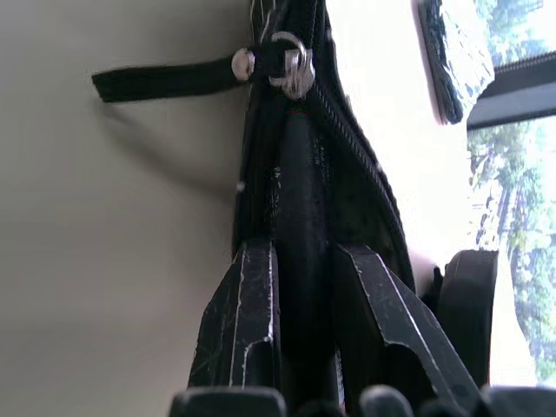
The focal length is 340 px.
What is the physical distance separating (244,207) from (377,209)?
4.1cm

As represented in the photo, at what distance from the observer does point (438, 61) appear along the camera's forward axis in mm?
457

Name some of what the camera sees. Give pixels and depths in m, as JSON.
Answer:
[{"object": "red marker", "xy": [300, 261], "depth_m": 0.089}]

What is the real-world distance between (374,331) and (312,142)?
58mm

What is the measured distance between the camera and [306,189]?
0.320 ft

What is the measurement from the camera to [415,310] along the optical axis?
0.210ft

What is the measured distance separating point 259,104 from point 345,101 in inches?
1.06

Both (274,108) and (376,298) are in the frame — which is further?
(274,108)

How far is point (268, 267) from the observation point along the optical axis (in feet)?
0.244

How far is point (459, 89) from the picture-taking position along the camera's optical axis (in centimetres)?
48.7

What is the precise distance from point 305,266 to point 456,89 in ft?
1.631

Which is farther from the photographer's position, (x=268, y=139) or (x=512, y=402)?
(x=268, y=139)

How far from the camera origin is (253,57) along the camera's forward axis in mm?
100

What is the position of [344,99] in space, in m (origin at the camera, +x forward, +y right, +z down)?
(0.107, 0.022, -0.034)

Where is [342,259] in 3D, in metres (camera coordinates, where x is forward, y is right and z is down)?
(0.085, 0.017, 0.013)

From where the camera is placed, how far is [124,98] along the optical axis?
12.3 cm

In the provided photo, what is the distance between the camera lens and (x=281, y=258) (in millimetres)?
90
